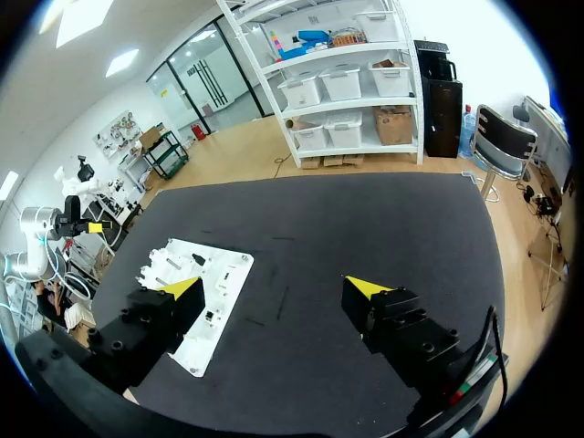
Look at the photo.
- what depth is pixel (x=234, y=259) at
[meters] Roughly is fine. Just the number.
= 0.36
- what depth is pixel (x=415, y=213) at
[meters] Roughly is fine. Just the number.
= 0.28
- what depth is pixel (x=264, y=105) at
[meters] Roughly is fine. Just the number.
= 2.91
